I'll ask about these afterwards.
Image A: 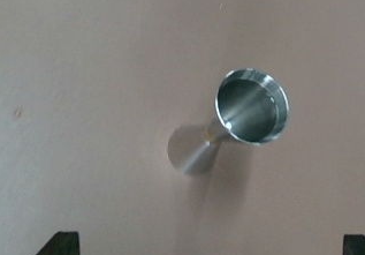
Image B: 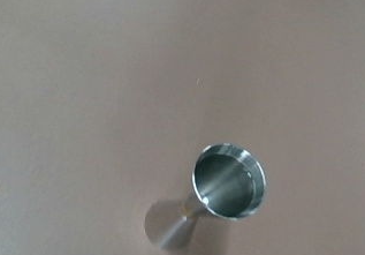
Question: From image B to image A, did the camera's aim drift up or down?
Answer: Down.

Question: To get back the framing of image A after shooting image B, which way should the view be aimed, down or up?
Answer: Down.

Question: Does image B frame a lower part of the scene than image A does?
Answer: No.

